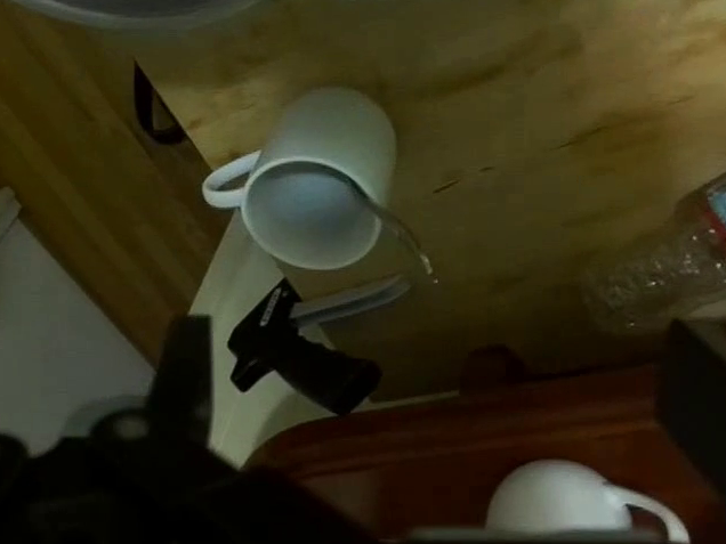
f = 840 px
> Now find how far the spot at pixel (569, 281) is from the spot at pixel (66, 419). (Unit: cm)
Approximately 157.5 cm.
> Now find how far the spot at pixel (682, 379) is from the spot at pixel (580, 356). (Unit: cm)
Approximately 50.6 cm.
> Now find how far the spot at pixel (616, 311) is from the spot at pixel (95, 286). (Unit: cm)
Approximately 165.4 cm.
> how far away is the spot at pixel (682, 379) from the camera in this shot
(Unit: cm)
Approximately 15.9 cm.
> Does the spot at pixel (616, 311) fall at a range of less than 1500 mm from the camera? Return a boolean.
True
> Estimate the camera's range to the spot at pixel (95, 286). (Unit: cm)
Approximately 203.0 cm.
